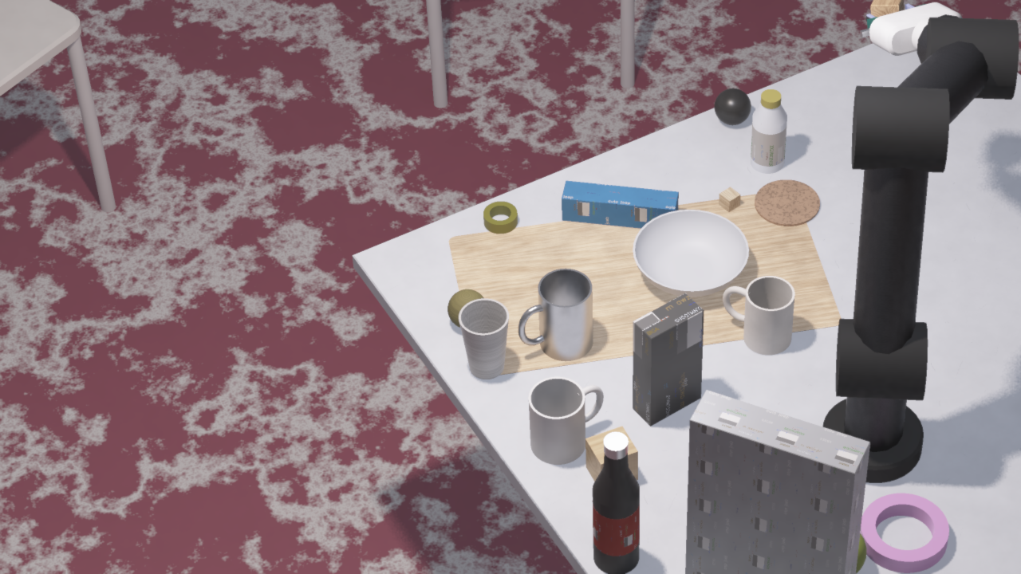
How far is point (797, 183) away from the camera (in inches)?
142.74

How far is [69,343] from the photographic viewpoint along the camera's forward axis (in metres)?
4.442

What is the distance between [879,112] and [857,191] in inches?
27.14

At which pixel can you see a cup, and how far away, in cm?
[485, 336], 329.9 cm

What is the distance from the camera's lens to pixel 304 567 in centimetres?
406.2

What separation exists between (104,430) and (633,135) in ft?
3.994

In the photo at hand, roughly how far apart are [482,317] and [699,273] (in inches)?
13.71

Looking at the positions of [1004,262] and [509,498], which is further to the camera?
[509,498]

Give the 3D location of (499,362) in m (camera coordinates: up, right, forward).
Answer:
(-0.105, -0.015, 3.358)

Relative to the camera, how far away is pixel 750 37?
4980 mm

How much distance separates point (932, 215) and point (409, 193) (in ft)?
4.548

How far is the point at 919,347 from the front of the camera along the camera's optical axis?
3093 mm

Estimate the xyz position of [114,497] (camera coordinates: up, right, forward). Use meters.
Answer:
(-0.365, -0.685, 4.181)

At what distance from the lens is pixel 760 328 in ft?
11.008

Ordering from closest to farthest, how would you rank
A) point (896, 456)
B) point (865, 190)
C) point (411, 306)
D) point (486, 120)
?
1. point (865, 190)
2. point (896, 456)
3. point (411, 306)
4. point (486, 120)

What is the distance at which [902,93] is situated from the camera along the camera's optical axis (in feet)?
9.676

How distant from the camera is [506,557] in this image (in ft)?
13.324

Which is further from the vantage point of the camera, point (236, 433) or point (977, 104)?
point (236, 433)
